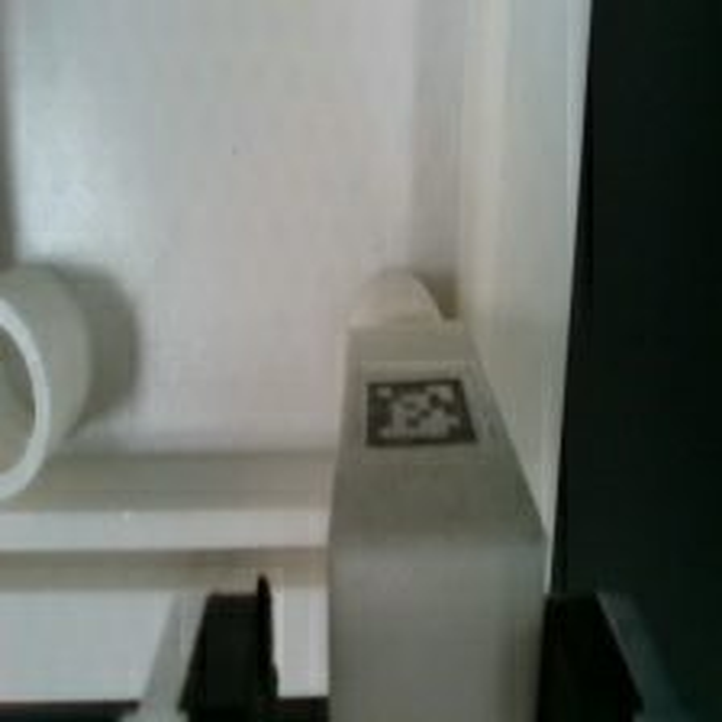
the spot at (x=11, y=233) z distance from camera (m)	0.154
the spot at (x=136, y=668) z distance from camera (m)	0.149
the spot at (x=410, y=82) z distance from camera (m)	0.155
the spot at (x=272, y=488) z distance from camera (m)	0.154
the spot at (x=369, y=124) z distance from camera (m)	0.156
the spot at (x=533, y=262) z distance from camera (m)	0.139
